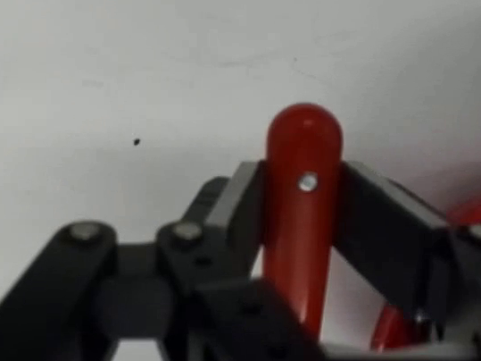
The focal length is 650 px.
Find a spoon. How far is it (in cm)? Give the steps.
Position in the image: (304, 252)
Opposite edges: (266, 219), (335, 223)
Span in the image = √((335 − 266)² + (223 − 219)²) = 69 px
Real span ≈ 1.7 cm
Distance = focal length × real span / span in the image = 650 × 1.7 / 69 = 16.0 cm
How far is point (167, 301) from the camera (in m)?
0.118
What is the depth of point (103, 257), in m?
0.116
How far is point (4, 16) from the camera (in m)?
0.256
